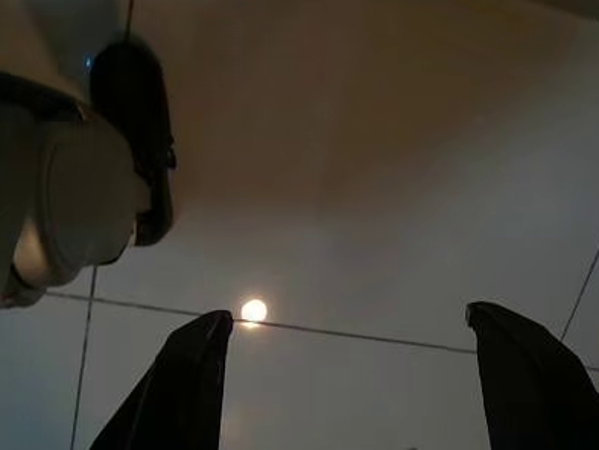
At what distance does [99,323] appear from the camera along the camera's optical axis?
2.086 ft

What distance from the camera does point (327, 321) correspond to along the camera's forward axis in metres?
0.66

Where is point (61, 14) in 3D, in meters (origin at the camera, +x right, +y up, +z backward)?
(-0.201, 0.179, -0.528)

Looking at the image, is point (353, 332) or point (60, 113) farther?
point (353, 332)

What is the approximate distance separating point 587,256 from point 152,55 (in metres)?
0.51

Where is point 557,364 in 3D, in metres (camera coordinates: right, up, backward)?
(0.035, -0.019, -0.084)

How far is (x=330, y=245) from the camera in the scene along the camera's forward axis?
64.3 cm

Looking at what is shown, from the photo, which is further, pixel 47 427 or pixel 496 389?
pixel 47 427

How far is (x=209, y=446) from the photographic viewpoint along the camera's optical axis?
8.6cm

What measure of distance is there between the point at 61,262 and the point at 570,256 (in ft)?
1.95

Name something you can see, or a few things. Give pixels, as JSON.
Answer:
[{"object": "floor", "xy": [347, 186]}]

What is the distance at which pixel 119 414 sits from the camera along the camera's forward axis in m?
0.08

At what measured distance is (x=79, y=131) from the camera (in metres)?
0.28

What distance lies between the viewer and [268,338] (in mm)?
674

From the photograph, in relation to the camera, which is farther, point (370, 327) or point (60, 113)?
point (370, 327)

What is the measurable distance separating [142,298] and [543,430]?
57.8 centimetres

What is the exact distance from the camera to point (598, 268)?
70.8 cm

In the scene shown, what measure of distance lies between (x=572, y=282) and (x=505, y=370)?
2.236 feet
